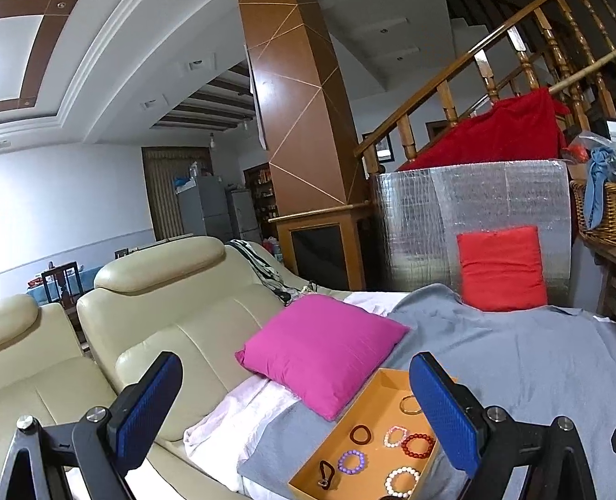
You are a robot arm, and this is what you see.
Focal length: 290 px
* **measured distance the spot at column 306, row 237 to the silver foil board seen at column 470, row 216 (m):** 0.8
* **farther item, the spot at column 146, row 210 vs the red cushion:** spot at column 146, row 210
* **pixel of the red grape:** Not in this picture
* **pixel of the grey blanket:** column 525, row 373
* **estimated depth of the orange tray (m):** 0.6
